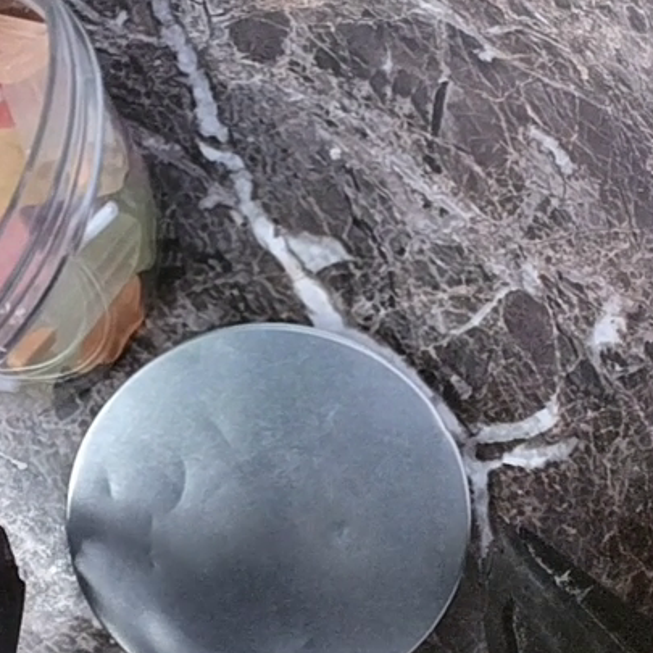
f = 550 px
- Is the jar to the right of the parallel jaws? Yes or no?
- no
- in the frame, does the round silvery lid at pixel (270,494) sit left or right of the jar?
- right
